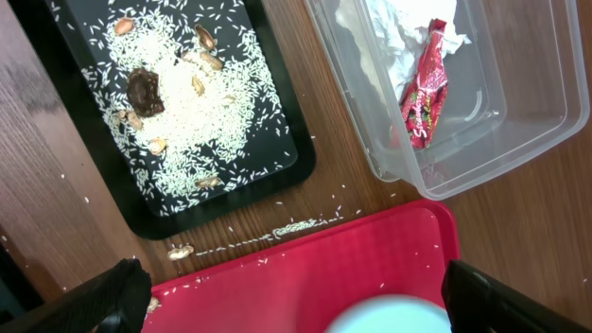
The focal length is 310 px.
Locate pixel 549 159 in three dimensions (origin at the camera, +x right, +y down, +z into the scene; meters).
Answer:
(0.346, -0.010, 0.414)

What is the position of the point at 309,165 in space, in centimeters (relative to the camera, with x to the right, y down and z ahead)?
(1.5, -0.2, 33.9)

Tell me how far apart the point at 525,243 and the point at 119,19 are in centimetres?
56.6

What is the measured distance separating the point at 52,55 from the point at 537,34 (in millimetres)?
452

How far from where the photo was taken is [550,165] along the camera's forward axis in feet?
1.366

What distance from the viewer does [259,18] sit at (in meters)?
0.305

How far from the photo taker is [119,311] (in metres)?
0.081

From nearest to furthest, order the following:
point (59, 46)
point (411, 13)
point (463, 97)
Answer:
1. point (59, 46)
2. point (411, 13)
3. point (463, 97)

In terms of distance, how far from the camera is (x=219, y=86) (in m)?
0.311

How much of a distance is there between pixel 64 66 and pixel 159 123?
3.62 inches

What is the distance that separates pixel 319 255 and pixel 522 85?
29.6 cm

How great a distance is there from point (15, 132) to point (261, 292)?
0.961ft

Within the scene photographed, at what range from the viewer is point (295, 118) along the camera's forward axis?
1.075ft

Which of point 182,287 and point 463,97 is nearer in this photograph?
point 182,287

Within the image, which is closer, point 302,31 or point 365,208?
point 302,31

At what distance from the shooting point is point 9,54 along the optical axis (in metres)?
0.272

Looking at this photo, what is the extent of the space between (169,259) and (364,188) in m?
0.232

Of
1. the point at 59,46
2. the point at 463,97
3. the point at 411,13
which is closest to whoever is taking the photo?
the point at 59,46

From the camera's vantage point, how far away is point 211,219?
0.319 meters

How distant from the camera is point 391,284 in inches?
15.37

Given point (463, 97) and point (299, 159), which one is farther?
point (463, 97)

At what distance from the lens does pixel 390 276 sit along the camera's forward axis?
0.388 meters

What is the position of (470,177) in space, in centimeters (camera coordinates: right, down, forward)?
(15.6, 1.0, 27.4)
